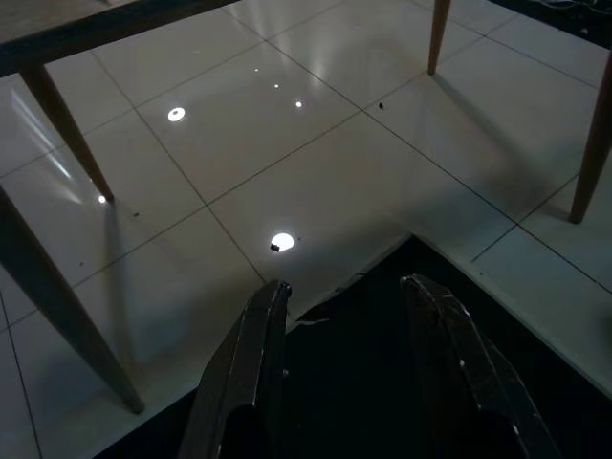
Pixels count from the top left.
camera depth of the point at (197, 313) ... 900 mm
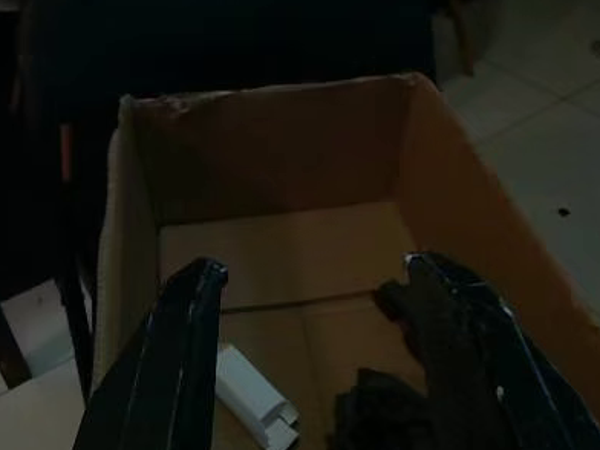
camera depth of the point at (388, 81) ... 633 mm
